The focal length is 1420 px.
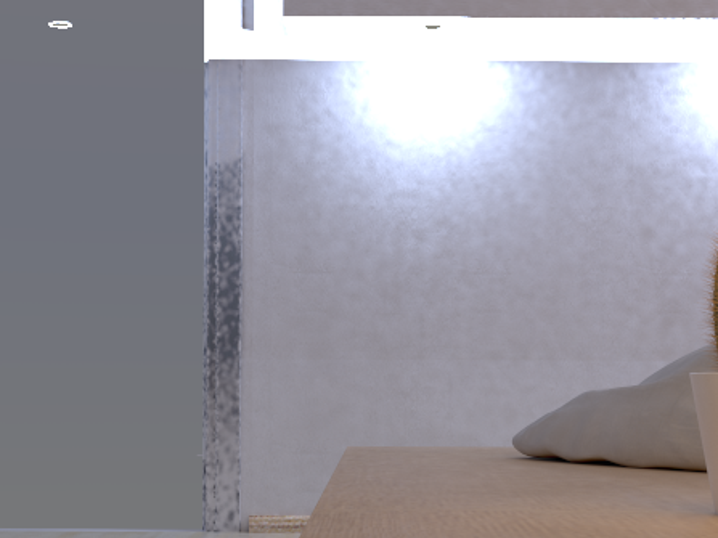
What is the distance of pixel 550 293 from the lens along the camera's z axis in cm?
394

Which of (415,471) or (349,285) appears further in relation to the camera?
(349,285)

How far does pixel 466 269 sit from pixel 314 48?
29.2 inches

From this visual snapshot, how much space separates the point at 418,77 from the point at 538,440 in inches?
79.3

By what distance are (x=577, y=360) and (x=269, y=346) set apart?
2.81 ft

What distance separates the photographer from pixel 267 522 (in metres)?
3.89

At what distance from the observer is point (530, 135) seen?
13.1ft

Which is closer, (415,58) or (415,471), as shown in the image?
(415,471)

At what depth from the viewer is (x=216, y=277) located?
3957mm

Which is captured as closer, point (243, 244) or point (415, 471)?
point (415, 471)

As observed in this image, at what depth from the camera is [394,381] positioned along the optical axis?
12.9 ft

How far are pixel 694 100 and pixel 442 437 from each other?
1167 mm

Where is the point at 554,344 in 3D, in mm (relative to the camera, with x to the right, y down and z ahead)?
(543, 210, 3932)

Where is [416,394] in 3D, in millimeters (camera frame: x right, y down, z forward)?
(160, 347, 3926)

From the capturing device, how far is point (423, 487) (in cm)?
161

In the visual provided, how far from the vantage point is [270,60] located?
4.01 meters

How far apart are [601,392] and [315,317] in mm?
1897

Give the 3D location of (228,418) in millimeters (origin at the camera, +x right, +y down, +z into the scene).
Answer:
(-359, 413, 3923)

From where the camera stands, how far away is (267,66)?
4.00 meters

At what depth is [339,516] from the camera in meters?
1.27

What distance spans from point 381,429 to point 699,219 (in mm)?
1057
